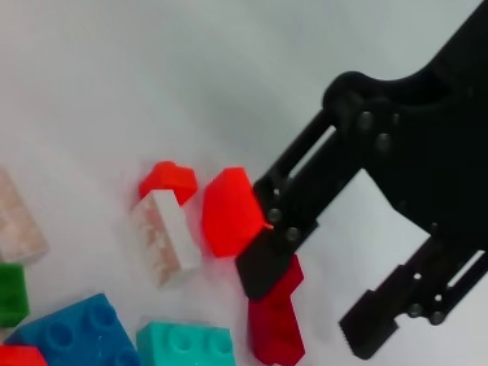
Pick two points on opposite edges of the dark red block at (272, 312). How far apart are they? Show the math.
Actual span ≈ 1.7 cm
Edge pixels: (248, 313), (293, 312)
Span in the image = sqrt((293 - 248)^2 + (313 - 312)^2) = 45 px
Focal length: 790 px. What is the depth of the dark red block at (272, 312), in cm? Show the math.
Distance = focal length * actual span / span in the image = 790 * 1.7 / 45 = 29.8 cm
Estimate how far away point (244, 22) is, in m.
0.415
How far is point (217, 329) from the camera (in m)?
0.265
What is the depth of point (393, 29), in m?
0.533
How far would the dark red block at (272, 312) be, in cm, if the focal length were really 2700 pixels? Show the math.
Distance = focal length * actual span / span in the image = 2700 * 1.7 / 45 = 102.0 cm
